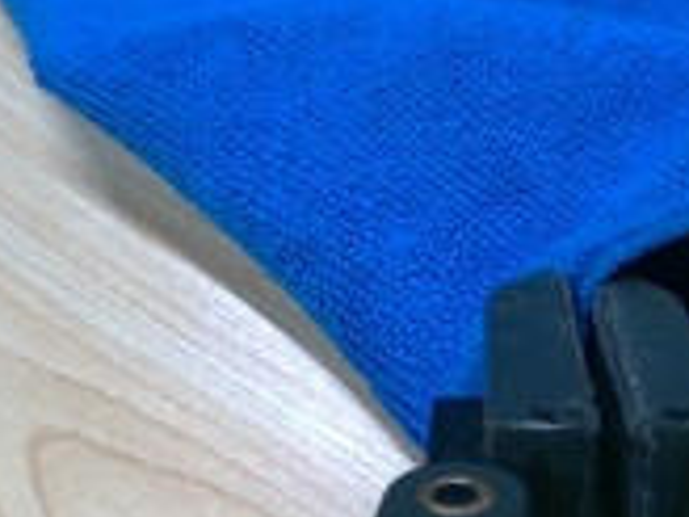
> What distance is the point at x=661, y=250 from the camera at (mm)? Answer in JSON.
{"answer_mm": 139}
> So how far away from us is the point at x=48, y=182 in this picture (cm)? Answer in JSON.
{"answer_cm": 20.3}
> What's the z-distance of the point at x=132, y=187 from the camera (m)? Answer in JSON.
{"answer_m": 0.195}
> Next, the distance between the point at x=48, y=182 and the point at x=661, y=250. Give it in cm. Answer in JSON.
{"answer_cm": 12.8}
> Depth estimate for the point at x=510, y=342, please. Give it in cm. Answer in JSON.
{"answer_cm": 8.9}
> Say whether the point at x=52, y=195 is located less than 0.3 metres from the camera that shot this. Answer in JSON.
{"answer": true}
